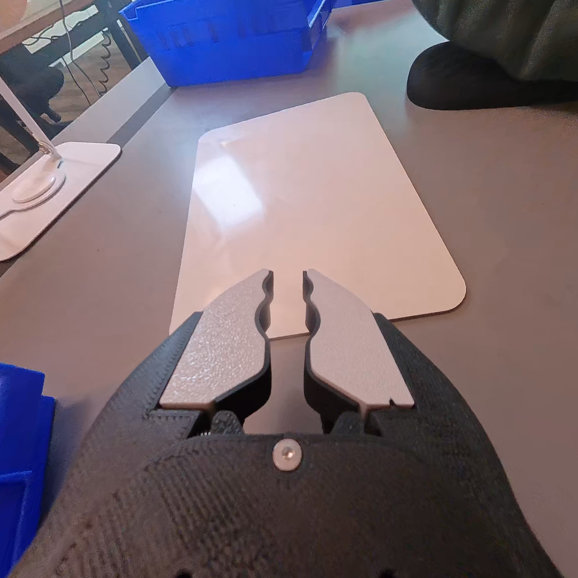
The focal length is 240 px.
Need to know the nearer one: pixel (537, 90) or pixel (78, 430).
Pixel (78, 430)
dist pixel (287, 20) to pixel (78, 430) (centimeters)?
Roughly 51.7 centimeters
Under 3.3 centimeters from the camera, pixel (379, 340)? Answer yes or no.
No
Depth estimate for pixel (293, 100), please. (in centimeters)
Roughly 34.9 centimeters
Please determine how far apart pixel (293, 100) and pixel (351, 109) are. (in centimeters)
Roughly 9.6 centimeters
